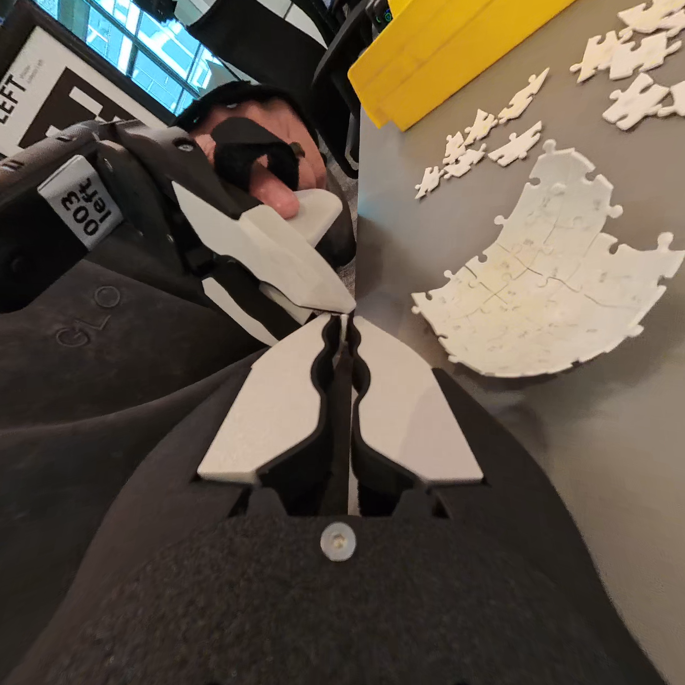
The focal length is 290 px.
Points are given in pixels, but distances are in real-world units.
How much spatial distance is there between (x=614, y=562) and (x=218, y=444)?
16.7 centimetres

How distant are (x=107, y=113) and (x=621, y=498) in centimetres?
78.8

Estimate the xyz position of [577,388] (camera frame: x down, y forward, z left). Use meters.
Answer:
(0.024, 0.152, -0.124)

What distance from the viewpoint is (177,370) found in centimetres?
26.7

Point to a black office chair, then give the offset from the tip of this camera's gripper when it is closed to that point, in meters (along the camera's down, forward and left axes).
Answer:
(333,55), offset (-0.743, 0.612, 0.022)

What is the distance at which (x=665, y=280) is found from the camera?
0.142m

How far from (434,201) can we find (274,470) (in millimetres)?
307

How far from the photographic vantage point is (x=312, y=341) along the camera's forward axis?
107 millimetres

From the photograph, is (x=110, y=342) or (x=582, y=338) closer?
(x=582, y=338)

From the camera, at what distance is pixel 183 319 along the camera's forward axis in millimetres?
294

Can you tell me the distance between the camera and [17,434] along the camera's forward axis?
0.610 feet

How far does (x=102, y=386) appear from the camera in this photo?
23.1cm

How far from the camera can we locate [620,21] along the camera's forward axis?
21.5cm

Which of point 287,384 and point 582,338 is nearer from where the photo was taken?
point 287,384

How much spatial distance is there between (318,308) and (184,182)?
0.242 feet

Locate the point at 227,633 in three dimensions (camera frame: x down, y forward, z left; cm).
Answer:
(4.0, 4.0, 1.6)

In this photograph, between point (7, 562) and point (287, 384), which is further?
point (7, 562)

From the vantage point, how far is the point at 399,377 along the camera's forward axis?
0.298 feet
